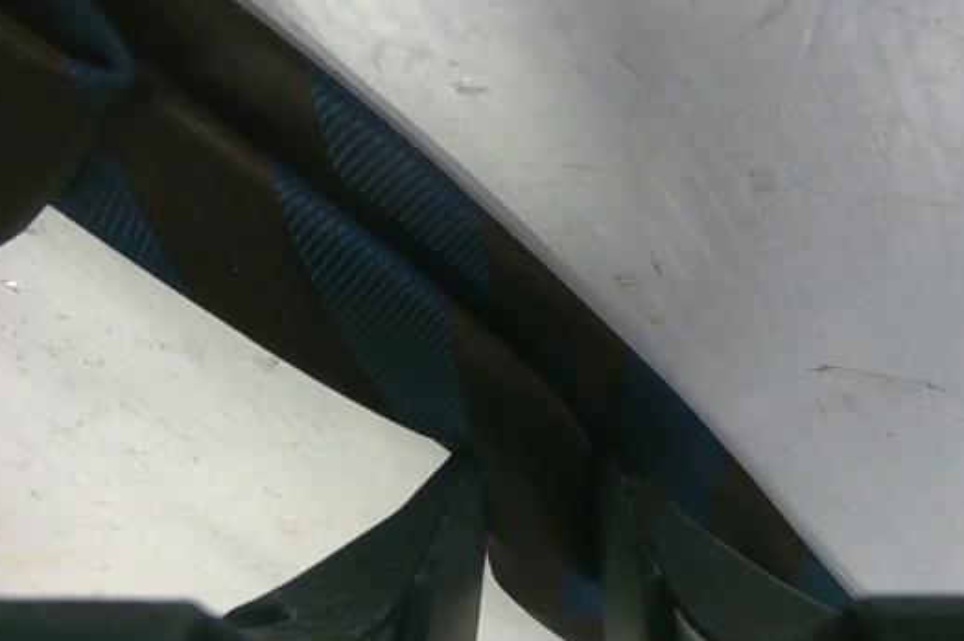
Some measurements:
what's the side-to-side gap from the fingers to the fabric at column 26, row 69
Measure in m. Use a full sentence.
Relative to the jaws, the side-to-side position of the fabric at column 26, row 69 is 0.054 meters to the left.
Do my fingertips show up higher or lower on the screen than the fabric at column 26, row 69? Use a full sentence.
In the camera image, the fingertips appear lower than the fabric at column 26, row 69.
